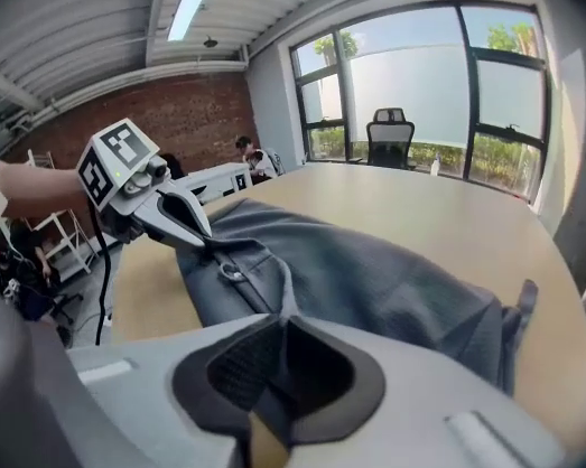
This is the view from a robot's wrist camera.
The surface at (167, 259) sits 29.8 centimeters from the camera.
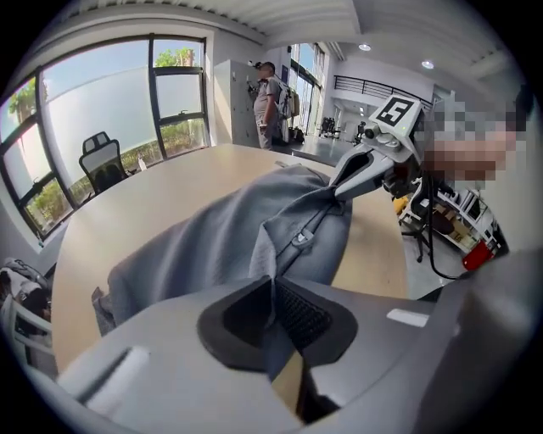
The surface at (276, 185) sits 24.8 centimeters from the camera.
